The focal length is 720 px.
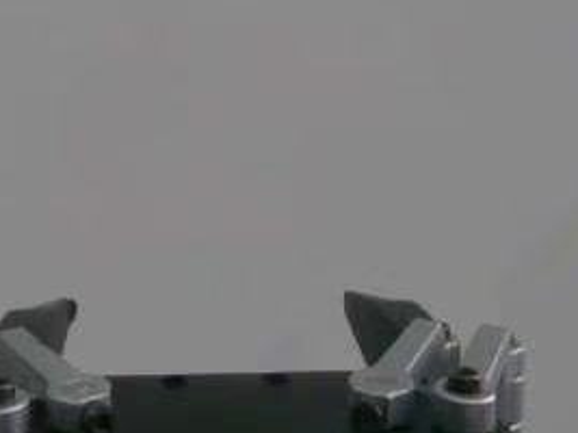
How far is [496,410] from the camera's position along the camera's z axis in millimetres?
176

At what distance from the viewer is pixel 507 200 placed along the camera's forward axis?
47.5 centimetres

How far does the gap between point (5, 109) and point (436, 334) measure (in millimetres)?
353

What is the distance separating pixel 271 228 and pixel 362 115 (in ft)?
0.311

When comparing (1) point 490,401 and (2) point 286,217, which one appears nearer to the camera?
(1) point 490,401

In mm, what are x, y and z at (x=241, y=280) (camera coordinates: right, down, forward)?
(-31, 39, 451)

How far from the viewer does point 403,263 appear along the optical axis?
463 millimetres

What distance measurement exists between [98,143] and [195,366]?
0.154 meters

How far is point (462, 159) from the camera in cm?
47.5

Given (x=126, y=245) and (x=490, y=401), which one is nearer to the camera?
(x=490, y=401)

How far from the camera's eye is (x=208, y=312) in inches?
17.56

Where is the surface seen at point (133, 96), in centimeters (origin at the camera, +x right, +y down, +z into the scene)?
(-10.3, -7.9, 45.7)

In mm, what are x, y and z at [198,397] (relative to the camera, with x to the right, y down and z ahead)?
(-21, 41, 164)

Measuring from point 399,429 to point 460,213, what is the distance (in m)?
0.324

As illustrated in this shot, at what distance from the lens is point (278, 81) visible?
46.8 cm

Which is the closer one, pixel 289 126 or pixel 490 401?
pixel 490 401

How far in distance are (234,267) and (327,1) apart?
189mm

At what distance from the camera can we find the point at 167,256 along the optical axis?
0.447 meters

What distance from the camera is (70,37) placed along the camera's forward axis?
45.8cm

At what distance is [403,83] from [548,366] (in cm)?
19.6

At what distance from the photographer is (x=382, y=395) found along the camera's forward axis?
160 mm
